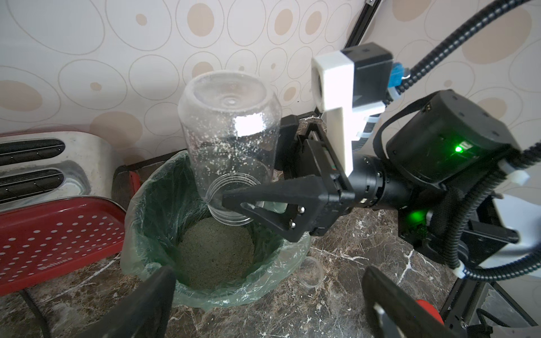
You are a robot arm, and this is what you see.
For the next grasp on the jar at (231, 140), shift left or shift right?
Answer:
left
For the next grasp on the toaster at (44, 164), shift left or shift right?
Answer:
left
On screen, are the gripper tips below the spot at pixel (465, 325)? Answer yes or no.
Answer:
no
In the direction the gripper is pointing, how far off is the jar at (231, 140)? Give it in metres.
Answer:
approx. 0.05 m
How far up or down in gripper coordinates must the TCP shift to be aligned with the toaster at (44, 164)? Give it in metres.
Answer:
down by 0.04 m
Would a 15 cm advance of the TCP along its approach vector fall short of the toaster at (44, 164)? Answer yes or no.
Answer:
yes
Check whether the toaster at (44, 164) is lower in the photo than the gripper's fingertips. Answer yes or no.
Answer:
no
